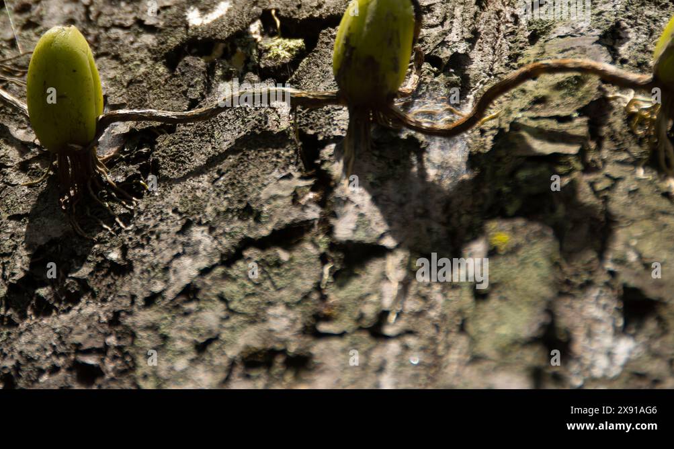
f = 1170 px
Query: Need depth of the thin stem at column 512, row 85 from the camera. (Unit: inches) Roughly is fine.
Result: 6 in
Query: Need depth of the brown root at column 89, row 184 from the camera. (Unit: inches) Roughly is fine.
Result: 7 in
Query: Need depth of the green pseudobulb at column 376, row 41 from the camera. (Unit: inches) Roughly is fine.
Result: 6 in
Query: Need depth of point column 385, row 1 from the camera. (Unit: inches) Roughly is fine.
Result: 6 in
